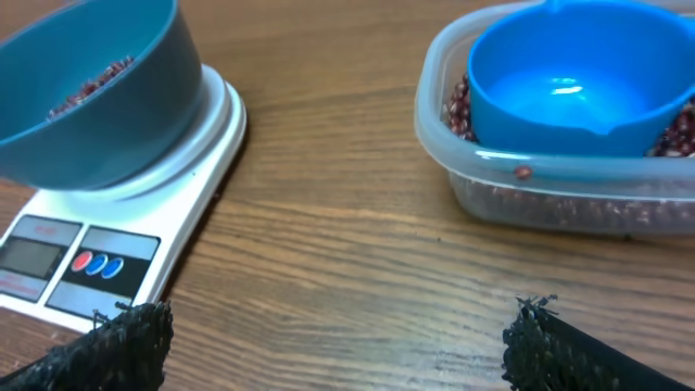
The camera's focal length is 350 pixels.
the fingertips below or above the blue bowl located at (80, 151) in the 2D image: below
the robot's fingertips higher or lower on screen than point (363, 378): higher
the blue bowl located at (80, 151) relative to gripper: left 14.5 cm / up 1.3 cm / forward 11.0 cm
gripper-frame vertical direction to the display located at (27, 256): down
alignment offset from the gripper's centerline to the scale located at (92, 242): left 17.0 cm / down 5.6 cm
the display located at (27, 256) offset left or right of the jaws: left 22.3 cm
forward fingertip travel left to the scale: 12.7 cm
